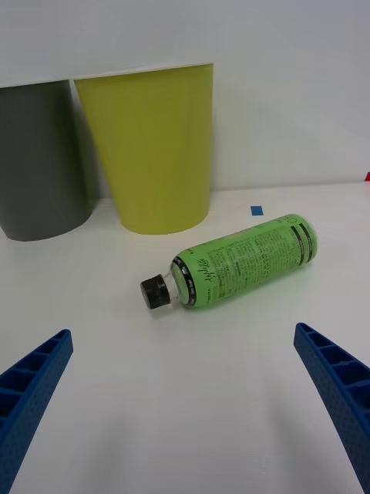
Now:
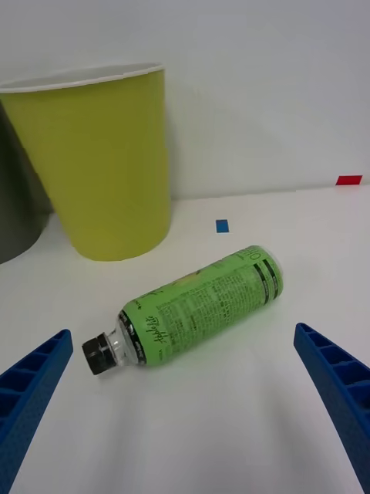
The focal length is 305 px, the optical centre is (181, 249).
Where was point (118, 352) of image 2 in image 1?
[171, 292]
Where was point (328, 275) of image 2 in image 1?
[358, 249]
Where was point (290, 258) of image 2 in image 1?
[321, 235]
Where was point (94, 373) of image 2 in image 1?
[151, 307]
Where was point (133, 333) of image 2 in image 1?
[187, 272]
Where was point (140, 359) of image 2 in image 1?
[191, 296]
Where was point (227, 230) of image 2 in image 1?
[261, 213]
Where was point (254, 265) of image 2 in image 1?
[291, 227]
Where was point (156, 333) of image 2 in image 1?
[207, 273]
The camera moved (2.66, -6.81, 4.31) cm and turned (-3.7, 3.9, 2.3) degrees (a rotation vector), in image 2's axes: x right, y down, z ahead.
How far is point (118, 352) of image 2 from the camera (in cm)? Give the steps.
Same point in image 1: (171, 292)
Lens distortion: small
Without the rotation = (171, 292) rotated by (3.7, -3.9, -2.3) degrees = (152, 273)
Parallax in y = 273 - 352 = -79 px
Pixels from centre = 273 - 249 = 24 px
Depth = (focal length · move down - pixels from centre · move ahead) / parallax = (305 · (-6.81) - 24 · 4.31) / (-79) = (-2077.05 - 103.44) / (-79) = -2180.49 / (-79) = 27.6 cm
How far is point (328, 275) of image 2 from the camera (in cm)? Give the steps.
Same point in image 1: (358, 249)
Lens distortion: small
Without the rotation = (358, 249) rotated by (3.7, -3.9, -2.3) degrees = (331, 223)
Parallax in y = 223 - 275 = -52 px
Pixels from centre = 223 - 249 = -26 px
Depth = (focal length · move down - pixels from centre · move ahead) / parallax = (305 · (-6.81) - (-26) · 4.31) / (-52) = (-2077.05 - (-112.06)) / (-52) = -1964.99 / (-52) = 37.8 cm
